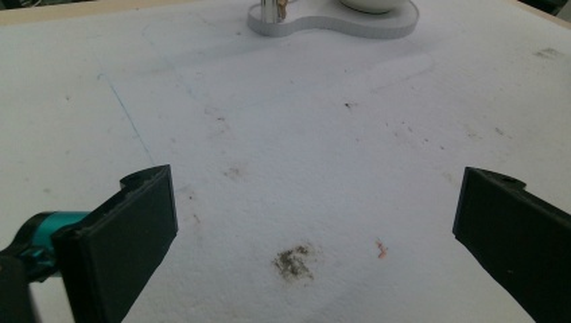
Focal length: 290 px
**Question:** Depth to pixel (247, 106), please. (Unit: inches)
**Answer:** 9.8 in

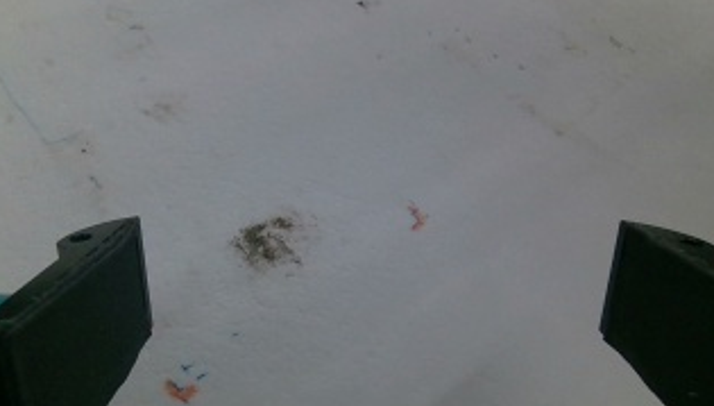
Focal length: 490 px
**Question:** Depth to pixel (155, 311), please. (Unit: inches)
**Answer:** 5.6 in

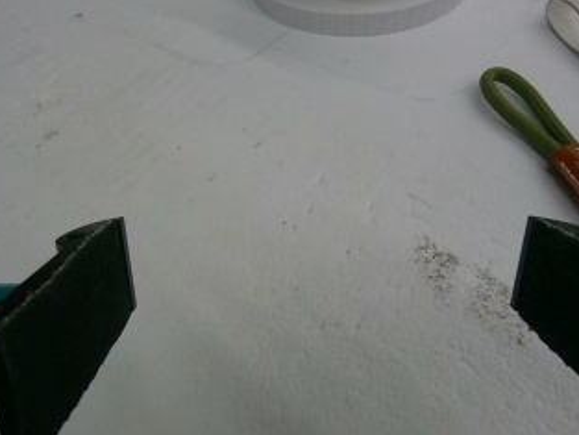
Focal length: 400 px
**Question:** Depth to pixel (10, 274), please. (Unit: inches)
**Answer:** 7.1 in

